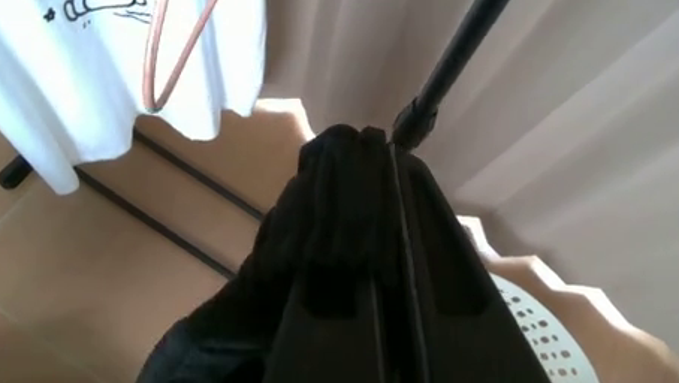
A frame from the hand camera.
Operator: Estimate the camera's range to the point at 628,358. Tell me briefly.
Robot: Estimated at 128.8 centimeters.
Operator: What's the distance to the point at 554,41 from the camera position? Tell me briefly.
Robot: Depth: 76.8 centimeters.
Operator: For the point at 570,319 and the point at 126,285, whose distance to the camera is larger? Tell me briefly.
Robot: The point at 570,319.
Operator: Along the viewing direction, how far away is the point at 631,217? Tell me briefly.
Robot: 96.1 centimeters, roughly.
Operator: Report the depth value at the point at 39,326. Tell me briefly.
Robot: The depth is 105.5 centimeters.
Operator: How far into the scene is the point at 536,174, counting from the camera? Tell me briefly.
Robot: It's roughly 102.4 centimeters from the lens.
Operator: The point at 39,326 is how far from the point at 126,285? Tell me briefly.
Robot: I'd say 19.2 centimeters.
